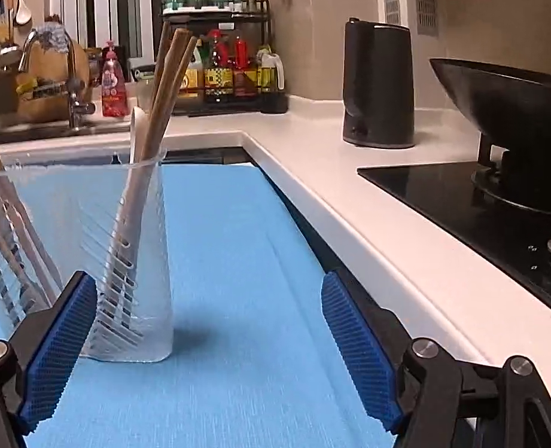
Prompt: Is the distance from the camera to the white counter @ (x=387, y=271) greater than the distance to the blue patterned mat @ (x=225, y=420)?
Response: yes

Prompt: Tell me: the white spoon @ (x=137, y=151) or the black kettle @ (x=378, y=85), which is nearer the camera?
Response: the white spoon

Prompt: How far does the camera sit from point (x=490, y=283)?
Response: 25.6 cm

Prompt: What's the camera depth reading for point (x=63, y=360)?
Response: 8.2 cm

Prompt: farther from camera: point (x=389, y=84) than point (x=129, y=387)?
Response: yes

Prompt: Tell me the distance between the camera and point (x=306, y=226).
Response: 51.7 cm

